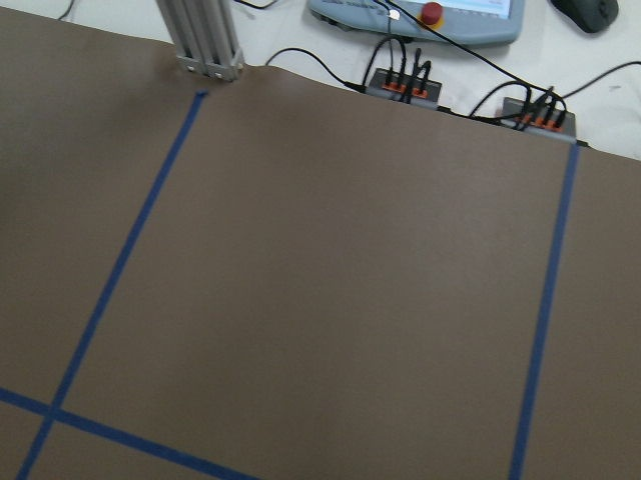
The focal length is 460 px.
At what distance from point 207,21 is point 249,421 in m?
0.374

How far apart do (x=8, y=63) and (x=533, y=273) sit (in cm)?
60.8

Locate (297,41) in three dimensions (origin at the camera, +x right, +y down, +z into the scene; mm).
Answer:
(-32, -266, 625)

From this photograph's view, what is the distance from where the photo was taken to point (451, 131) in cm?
48.2

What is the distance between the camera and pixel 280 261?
17.82 inches

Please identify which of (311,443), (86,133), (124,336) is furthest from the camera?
(86,133)

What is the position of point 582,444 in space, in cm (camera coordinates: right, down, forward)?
(22.7, 18.0, 40.2)

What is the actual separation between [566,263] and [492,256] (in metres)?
0.070

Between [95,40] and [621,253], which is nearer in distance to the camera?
[621,253]

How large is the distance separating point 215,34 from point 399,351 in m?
0.350

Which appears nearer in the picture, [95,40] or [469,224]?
[469,224]

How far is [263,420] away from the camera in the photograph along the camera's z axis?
0.416 meters

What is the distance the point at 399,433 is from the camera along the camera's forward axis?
40.9cm

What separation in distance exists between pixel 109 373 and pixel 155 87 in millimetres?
302

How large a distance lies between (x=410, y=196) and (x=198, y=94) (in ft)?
0.829

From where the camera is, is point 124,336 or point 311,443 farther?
point 124,336

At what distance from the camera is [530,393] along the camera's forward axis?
414 mm

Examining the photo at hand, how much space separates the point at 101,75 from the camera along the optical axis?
0.513 meters

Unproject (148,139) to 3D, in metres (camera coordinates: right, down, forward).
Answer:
(-0.184, -0.105, 0.491)

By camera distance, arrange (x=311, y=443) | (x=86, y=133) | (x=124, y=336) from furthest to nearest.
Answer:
(x=86, y=133), (x=124, y=336), (x=311, y=443)

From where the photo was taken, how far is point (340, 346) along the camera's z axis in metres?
0.430

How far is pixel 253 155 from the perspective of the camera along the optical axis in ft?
1.583

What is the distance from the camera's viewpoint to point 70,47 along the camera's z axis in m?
0.524
